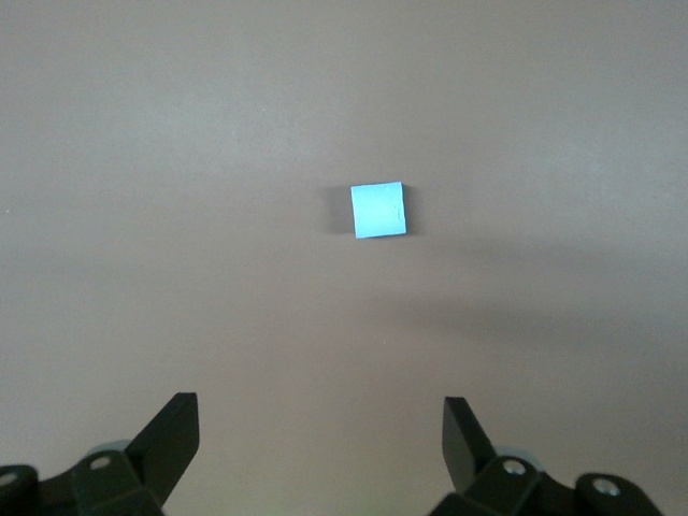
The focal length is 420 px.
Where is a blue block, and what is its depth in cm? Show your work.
Location: (378, 203)
Opposite edges: (376, 183), (381, 236)
Apparent size = √((381 − 376)² + (236 − 183)²) = 53 px
Real size ≈ 6.1 cm
Distance = focal length × real size ÷ apparent size = 420 × 6.1 ÷ 53 = 48.3 cm
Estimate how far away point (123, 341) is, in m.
0.591
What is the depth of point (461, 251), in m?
0.548
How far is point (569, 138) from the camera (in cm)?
51.9
